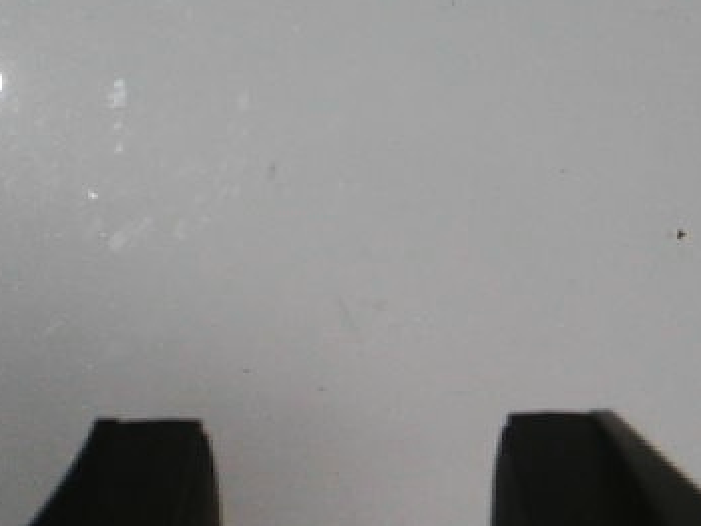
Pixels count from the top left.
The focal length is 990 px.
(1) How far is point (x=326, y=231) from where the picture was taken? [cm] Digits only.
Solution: 34.6
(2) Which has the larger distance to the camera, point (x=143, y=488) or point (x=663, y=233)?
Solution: point (x=663, y=233)
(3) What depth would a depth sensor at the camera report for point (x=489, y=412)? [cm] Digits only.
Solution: 33.0
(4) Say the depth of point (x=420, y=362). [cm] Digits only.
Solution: 33.4
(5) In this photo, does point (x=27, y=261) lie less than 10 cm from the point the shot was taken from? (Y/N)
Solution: N.
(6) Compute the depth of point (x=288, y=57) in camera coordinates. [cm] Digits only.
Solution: 37.1
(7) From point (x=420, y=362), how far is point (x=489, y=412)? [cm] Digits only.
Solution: 2.8
